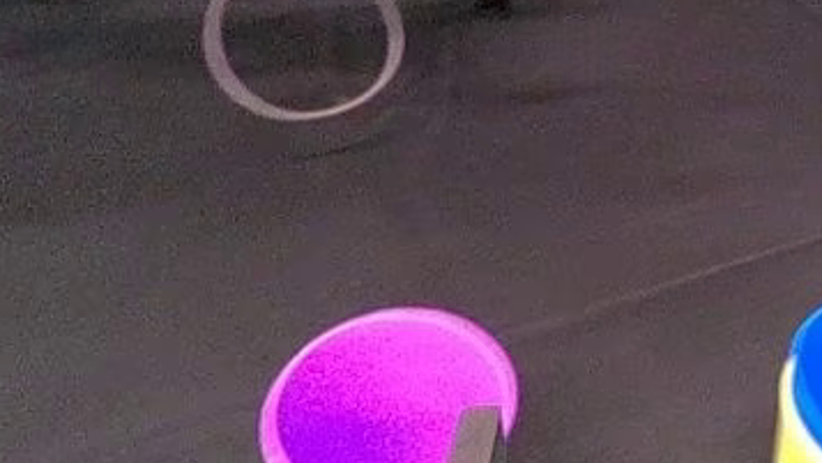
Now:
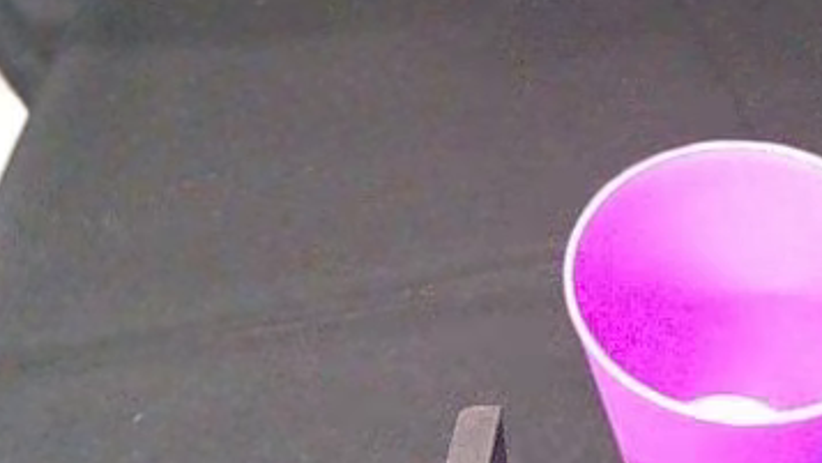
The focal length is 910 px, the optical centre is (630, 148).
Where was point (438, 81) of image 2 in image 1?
[159, 257]
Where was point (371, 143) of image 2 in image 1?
[98, 321]
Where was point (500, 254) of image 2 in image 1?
[223, 405]
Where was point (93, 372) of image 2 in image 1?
out of view
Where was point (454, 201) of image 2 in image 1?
[180, 364]
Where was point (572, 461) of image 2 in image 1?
out of view
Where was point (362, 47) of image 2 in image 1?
[83, 231]
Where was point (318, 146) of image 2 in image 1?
[46, 329]
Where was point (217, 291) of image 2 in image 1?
out of view
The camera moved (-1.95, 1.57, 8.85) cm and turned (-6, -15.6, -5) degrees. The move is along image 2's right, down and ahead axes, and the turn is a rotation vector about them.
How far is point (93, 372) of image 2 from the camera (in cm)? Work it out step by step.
Match in image 1: out of view, so can't triangulate
Depth ≈ 24.4 cm
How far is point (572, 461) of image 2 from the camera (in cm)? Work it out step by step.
Match in image 1: out of view, so can't triangulate
Depth ≈ 22.3 cm
